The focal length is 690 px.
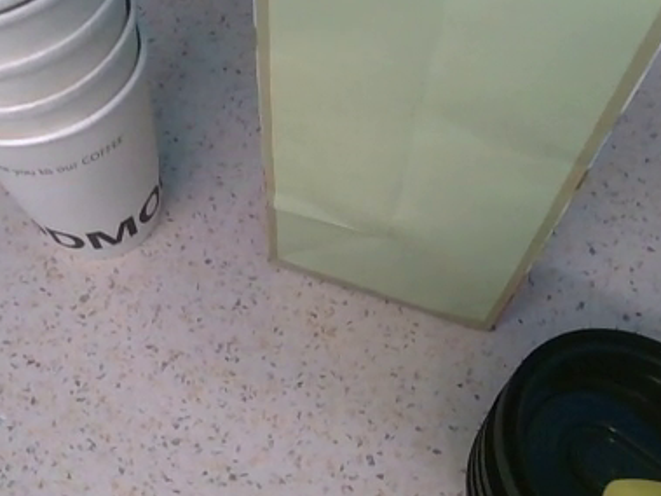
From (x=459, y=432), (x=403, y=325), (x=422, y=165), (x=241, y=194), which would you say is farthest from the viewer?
(x=241, y=194)

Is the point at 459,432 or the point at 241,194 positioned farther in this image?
the point at 241,194

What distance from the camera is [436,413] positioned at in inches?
11.94

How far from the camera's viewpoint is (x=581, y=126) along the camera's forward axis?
0.673 ft

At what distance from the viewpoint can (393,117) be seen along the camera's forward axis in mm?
225

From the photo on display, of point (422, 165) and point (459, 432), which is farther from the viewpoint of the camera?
point (459, 432)

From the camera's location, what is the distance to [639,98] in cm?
40.1

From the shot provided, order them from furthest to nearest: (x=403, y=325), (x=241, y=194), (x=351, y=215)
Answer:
(x=241, y=194), (x=403, y=325), (x=351, y=215)

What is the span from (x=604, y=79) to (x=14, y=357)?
0.27 meters

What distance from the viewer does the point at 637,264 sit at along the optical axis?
346 millimetres

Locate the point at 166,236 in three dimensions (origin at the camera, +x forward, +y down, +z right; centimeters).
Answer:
(34.1, -0.6, -8.4)

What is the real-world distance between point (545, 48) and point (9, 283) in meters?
0.26

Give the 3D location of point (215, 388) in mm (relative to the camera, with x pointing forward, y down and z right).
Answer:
(303, 63, -52)

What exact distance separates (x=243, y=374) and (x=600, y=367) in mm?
146

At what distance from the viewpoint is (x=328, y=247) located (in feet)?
1.00

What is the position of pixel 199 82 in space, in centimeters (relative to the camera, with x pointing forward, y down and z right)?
(39.5, -9.6, -7.7)

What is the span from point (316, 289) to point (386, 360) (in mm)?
48

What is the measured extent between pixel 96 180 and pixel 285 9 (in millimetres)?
114

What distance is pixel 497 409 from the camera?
24.1cm

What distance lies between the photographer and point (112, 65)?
231 mm

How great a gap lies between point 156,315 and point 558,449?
0.597 feet

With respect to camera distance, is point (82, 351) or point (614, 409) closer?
point (614, 409)

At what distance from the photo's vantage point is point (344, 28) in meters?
0.20
